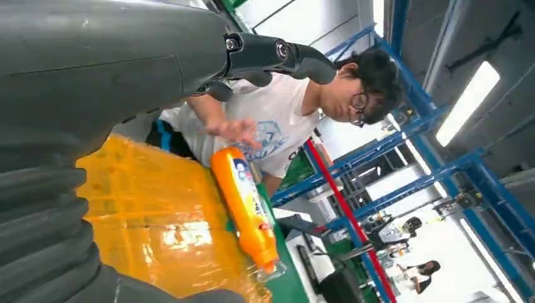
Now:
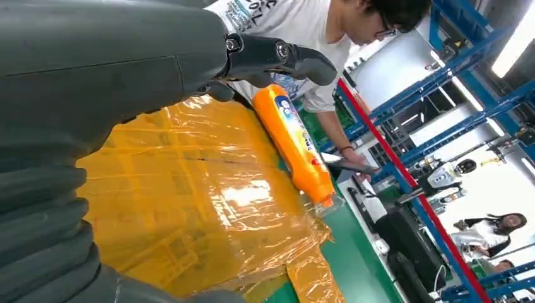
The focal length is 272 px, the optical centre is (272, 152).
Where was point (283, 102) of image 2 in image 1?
[239, 165]
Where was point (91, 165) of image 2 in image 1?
hidden
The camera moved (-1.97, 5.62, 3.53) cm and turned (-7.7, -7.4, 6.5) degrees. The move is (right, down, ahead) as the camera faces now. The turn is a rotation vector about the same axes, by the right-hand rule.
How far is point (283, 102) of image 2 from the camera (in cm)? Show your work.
Match in image 1: (239, 165)
Lens distortion: small
With the camera's turn undone = (239, 165) rotated by (7.7, 7.4, -6.5) degrees = (274, 130)
Parallax in y = 130 − 102 = 28 px
Pixels from centre = 130 − 152 = -22 px
Depth = (focal length × move down − pixels from centre × move ahead) ÷ parallax = (272 × 5.62 − (-22) × 3.53) ÷ 28 = (1528.64 − (-77.66)) ÷ 28 = 1606.3 ÷ 28 = 57.4 cm
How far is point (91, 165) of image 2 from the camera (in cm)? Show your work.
Match in image 1: hidden, so can't triangulate
Depth by eye ≈ 23.3 cm
